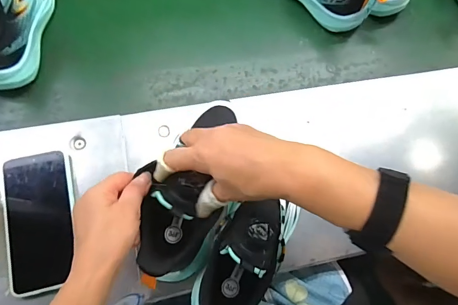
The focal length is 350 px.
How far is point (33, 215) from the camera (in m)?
0.404
